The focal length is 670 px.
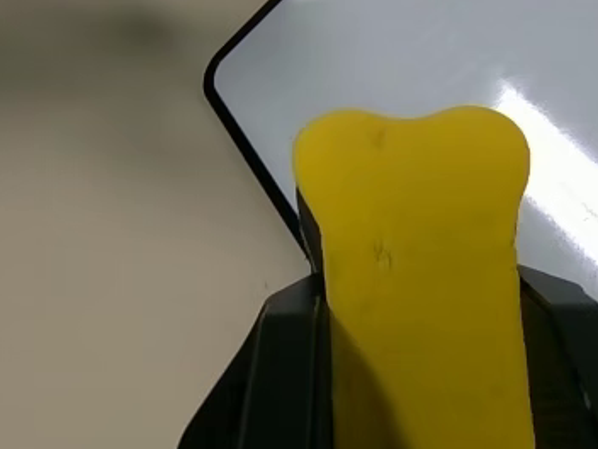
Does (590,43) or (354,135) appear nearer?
(354,135)

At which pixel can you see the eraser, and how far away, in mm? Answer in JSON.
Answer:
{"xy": [427, 392], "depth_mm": 79}

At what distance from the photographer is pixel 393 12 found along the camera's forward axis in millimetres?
212

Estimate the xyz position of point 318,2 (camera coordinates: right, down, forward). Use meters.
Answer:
(0.007, -0.076, 0.231)

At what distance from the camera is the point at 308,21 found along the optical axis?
0.23m

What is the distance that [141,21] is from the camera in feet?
0.90

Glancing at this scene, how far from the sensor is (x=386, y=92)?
0.20 m

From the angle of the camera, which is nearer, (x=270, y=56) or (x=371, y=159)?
(x=371, y=159)

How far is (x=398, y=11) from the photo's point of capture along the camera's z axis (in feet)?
0.69

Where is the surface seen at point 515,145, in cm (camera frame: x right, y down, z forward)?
(3.1, -1.1, 9.3)

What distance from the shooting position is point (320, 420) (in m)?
0.07

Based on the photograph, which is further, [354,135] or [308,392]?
[354,135]

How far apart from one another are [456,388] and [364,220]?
0.081 feet

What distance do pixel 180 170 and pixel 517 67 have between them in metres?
0.11

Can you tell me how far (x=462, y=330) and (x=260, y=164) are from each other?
0.15 m

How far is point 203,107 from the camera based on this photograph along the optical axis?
0.813ft

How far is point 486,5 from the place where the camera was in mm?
194
